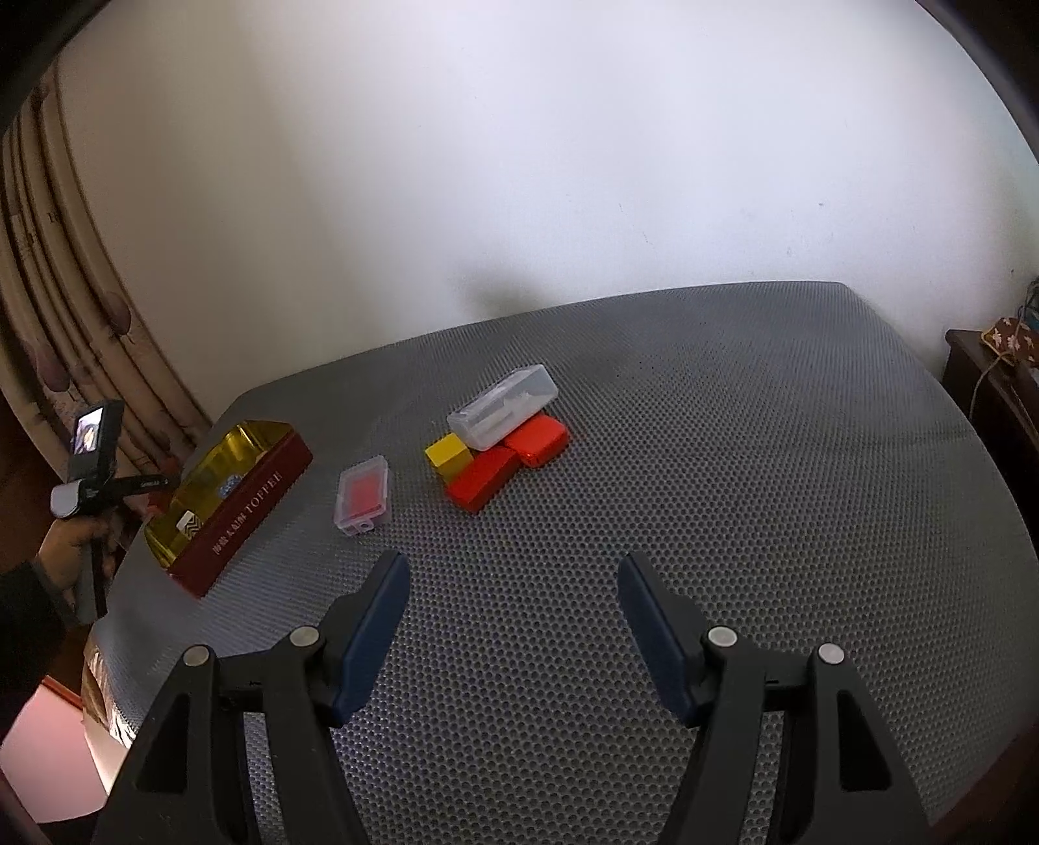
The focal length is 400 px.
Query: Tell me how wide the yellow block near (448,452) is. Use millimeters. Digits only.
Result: 33
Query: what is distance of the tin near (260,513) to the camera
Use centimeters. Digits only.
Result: 39.9
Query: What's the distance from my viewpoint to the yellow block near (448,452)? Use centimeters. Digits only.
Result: 32.9
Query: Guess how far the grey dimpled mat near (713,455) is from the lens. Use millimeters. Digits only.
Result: 293
